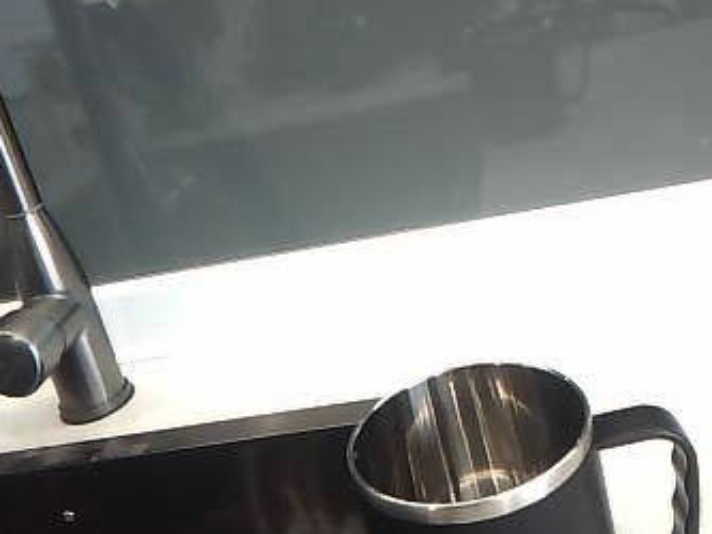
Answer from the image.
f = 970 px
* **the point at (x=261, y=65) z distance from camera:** 63.6 centimetres
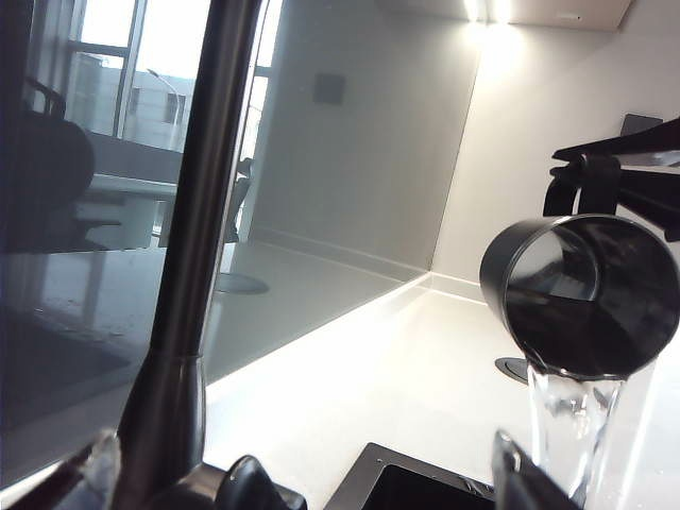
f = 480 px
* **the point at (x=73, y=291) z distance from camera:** 26.2 centimetres
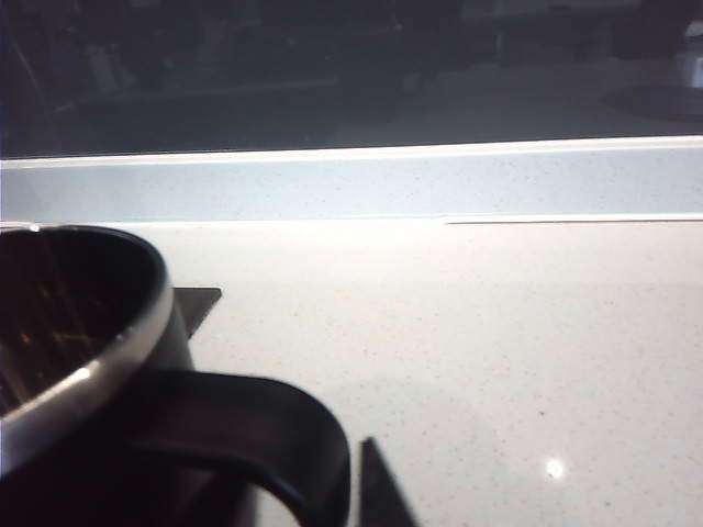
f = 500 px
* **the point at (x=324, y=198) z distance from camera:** 38.6 centimetres
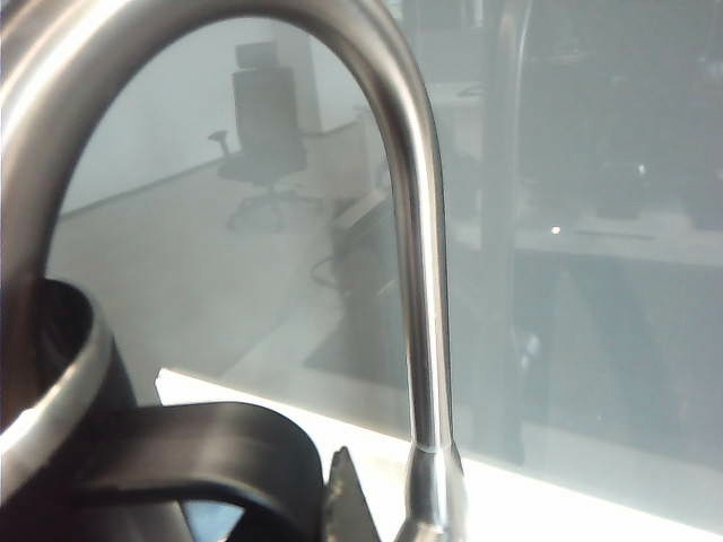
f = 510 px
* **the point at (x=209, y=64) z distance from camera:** 33.9 centimetres
